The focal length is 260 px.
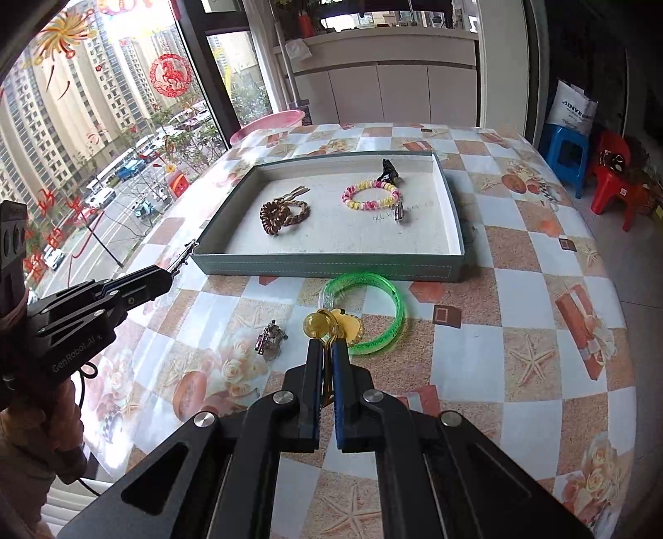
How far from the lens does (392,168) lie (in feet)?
0.999

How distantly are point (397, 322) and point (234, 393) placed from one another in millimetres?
148

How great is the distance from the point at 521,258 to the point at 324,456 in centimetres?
26.5

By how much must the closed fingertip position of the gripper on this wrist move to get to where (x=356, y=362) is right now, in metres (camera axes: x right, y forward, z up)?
(0.024, 0.064, -0.026)

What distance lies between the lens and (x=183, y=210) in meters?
0.402

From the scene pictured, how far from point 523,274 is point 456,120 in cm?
146.2

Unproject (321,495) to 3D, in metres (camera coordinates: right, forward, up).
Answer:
(-0.002, 0.133, -0.149)

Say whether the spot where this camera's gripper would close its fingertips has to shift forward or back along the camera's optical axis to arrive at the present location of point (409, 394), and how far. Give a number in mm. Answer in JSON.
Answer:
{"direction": "forward", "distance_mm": 39}

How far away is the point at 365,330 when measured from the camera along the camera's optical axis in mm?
209

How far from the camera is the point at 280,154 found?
1.553 ft

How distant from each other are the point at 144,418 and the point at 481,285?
36.2 centimetres

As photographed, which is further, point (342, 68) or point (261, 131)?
point (342, 68)

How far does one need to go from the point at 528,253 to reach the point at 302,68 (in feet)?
5.151

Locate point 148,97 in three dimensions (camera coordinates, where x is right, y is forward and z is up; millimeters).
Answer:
(-727, 644, 765)

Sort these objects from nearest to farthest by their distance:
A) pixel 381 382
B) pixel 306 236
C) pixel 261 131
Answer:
pixel 381 382
pixel 306 236
pixel 261 131

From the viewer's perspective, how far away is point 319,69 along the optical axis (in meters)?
1.104

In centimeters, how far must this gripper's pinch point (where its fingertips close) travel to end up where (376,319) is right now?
9.4

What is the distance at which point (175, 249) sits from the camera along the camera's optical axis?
0.337 meters

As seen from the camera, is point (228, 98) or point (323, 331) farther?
point (228, 98)

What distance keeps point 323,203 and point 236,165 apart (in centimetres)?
27.9

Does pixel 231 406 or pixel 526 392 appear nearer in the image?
pixel 526 392

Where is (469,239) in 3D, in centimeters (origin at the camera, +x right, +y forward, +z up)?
(15.7, 24.3, 4.8)

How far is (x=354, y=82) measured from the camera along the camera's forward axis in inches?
44.93

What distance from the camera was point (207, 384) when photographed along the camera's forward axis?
0.670ft

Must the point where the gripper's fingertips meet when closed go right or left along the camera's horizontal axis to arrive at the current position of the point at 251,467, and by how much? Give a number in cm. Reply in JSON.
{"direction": "left", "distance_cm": 1.8}

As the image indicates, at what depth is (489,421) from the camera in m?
0.138

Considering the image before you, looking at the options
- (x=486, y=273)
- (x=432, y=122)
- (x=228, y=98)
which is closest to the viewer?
(x=486, y=273)
